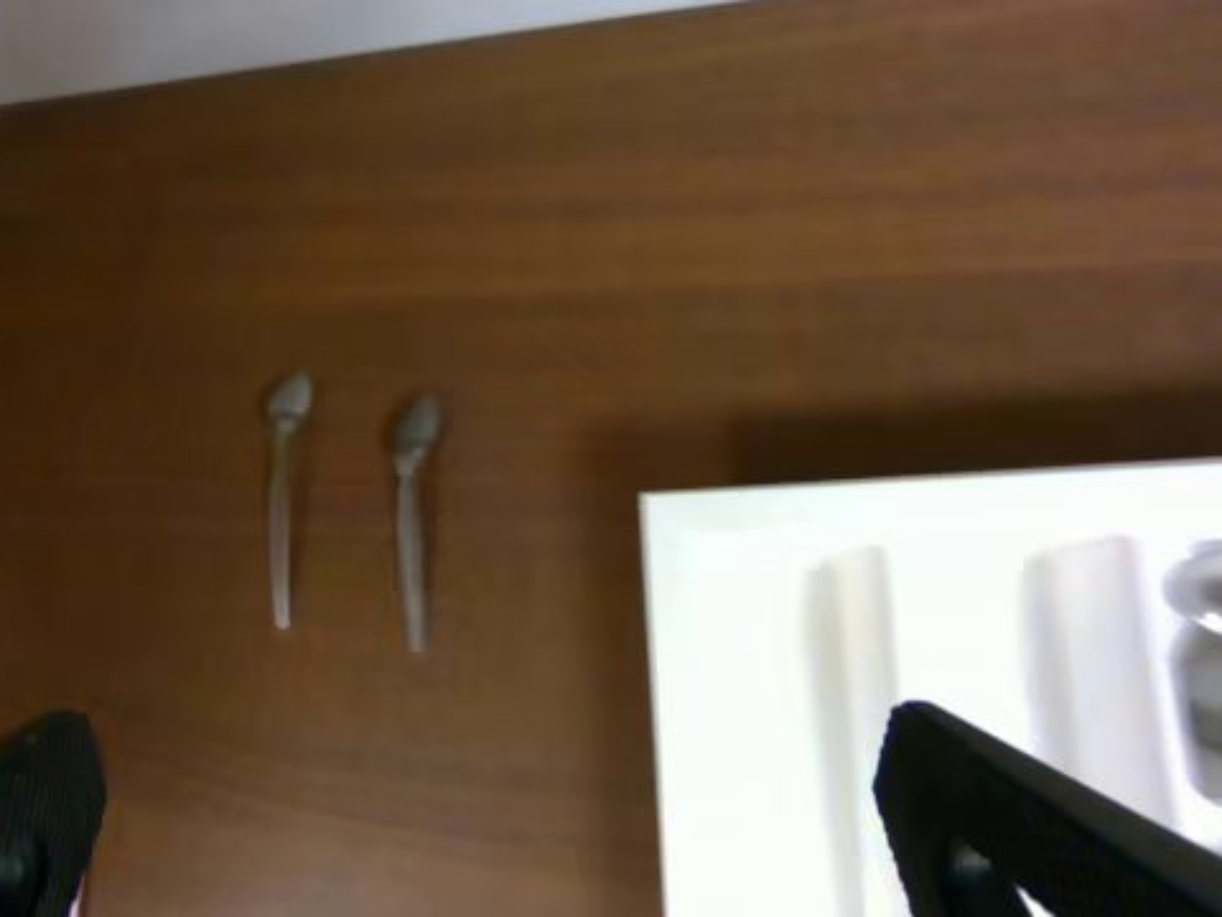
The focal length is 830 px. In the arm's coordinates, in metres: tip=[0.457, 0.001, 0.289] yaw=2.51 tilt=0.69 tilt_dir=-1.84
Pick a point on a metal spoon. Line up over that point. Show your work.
Metal spoon: pixel (418, 431)
Where the gripper would land: (667, 652)
Offset right in the picture ≈ -0.127 m
Offset up in the picture ≈ 0.106 m
Picture right, in the arm's axes = (cos(yaw), sin(yaw)) = (cos(2.51), sin(2.51)) = (-0.807, 0.590)
Picture up, in the arm's axes = (-sin(yaw), cos(yaw)) = (-0.590, -0.807)
Move = offset right · picture right + offset up · picture up = -0.127 · (-0.807, 0.590) + 0.106 · (-0.590, -0.807) = (0.040, -0.160) m
Target = tip + move = (0.457, 0.001) + (0.040, -0.160) = (0.497, -0.159) m
Distance to move = √(0.040² + (-0.160)²) = 0.165 m
Lined up already (within 0.02 m)? 0.165 ≥ 0.02, so no
